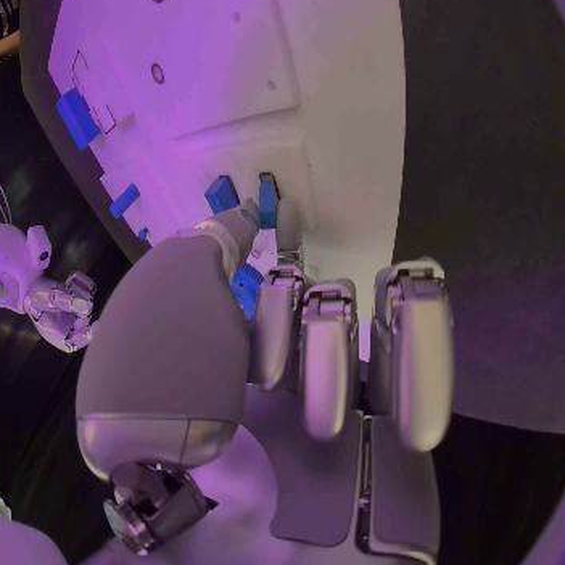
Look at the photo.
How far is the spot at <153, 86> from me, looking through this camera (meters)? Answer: 0.109 m.
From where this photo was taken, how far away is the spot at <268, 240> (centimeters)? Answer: 18.7 cm.
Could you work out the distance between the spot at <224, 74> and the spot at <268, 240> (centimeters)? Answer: 11.3 cm.
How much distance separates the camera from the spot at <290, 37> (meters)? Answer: 0.075 m.
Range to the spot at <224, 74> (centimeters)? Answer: 9.2 cm.
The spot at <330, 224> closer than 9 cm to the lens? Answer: No.
